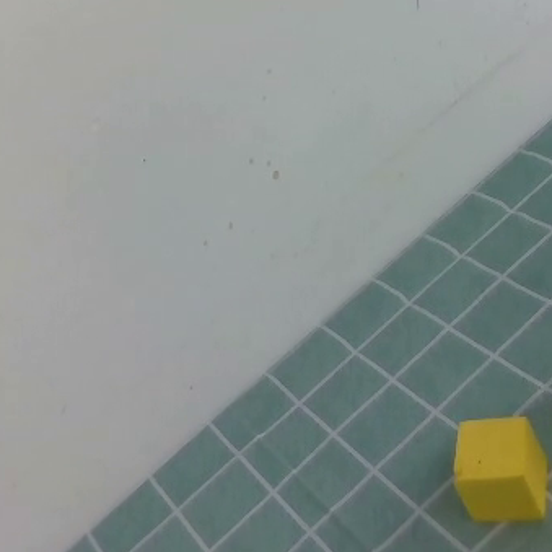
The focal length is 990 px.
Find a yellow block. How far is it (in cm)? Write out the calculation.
Position in the image: (499, 456)
Edge pixels: (500, 419), (500, 520)
Apparent size = 520 − 419 = 101 px
Physical size ≈ 4.9 cm
Distance = focal length × physical size ÷ apparent size = 990 × 4.9 ÷ 101 = 48.0 cm
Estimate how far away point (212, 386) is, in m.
0.65
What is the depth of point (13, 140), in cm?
53.2
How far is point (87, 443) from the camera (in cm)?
60.8
